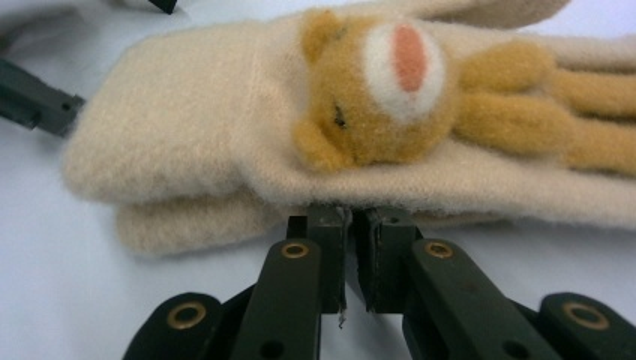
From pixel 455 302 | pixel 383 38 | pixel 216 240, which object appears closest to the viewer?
pixel 455 302

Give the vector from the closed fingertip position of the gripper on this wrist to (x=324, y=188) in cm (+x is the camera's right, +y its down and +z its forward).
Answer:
(-0.7, -0.4, -3.0)

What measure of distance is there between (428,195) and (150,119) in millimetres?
76

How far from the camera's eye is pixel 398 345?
0.089m

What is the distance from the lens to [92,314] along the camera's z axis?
0.349 ft

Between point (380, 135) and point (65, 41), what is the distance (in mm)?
200

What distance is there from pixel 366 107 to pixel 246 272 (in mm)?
69

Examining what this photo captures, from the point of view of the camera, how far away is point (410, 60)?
8.5cm

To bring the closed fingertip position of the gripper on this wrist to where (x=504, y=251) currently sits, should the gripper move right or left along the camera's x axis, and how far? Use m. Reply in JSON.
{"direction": "right", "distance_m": 0.052}

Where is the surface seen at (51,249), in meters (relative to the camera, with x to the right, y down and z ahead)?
(-0.098, 0.026, 0.119)

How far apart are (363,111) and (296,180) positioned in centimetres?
2.4

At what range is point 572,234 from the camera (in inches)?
4.21

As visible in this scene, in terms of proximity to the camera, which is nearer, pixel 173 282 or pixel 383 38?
pixel 383 38

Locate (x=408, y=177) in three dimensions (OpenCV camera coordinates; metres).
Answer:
(0.023, 0.000, 0.083)

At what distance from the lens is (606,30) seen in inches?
6.13

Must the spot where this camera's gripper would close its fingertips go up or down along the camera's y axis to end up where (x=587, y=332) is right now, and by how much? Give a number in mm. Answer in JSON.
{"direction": "down", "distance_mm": 18}

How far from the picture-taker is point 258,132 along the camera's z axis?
8.5 centimetres

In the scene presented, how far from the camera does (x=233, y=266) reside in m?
0.110

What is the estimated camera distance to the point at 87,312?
107mm

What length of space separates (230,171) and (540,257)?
3.94 inches

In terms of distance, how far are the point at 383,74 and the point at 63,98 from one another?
4.71 inches

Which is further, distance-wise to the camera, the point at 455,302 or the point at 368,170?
the point at 368,170

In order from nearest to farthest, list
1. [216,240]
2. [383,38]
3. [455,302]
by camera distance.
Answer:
[455,302], [383,38], [216,240]

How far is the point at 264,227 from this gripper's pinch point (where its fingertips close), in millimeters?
29

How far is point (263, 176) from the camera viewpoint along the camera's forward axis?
0.081 meters

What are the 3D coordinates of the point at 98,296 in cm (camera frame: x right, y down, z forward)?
(-7.4, 3.9, 10.9)
